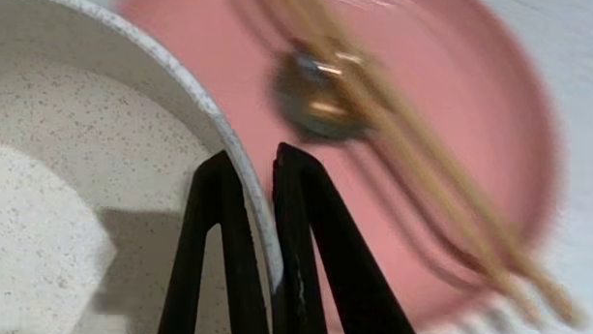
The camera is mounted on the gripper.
The z-distance from the camera to the spot at pixel (267, 140) is 28 centimeters.
The spot at pixel (244, 39) sits 29 centimeters from the camera.
Judging by eye, the spot at pixel (556, 245) is 31 centimeters from the camera.
